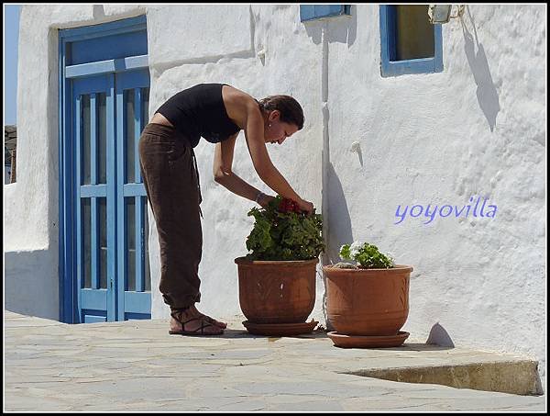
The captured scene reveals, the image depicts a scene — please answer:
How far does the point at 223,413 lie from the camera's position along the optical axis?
869 cm

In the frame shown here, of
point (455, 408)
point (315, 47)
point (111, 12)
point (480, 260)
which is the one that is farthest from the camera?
point (111, 12)

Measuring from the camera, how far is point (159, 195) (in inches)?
544

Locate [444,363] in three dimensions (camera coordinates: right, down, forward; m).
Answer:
(0.82, 0.75, 11.62)

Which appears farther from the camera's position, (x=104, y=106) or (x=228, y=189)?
(x=104, y=106)

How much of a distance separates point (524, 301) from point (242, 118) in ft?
8.29

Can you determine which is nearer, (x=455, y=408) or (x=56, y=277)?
(x=455, y=408)

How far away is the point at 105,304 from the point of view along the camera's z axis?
62.4 ft

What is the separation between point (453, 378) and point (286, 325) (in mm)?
2491

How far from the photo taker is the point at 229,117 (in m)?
13.9

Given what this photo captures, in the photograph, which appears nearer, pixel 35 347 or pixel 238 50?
pixel 35 347

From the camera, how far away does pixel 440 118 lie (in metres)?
12.9

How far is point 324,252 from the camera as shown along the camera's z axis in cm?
1469

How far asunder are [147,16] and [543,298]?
6.86 metres

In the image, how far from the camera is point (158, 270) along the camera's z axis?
1764 cm

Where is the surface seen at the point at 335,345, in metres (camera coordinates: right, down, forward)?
(0.33, 0.75, 12.97)

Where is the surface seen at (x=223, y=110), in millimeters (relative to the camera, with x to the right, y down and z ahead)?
(-300, -563, 13849)

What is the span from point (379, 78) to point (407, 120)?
0.52 m

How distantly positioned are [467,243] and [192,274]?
2.05 meters

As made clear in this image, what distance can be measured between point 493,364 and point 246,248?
4230 mm

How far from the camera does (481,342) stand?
40.9 ft

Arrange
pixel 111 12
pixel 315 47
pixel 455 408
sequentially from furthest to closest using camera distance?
pixel 111 12
pixel 315 47
pixel 455 408

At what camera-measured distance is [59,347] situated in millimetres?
12865
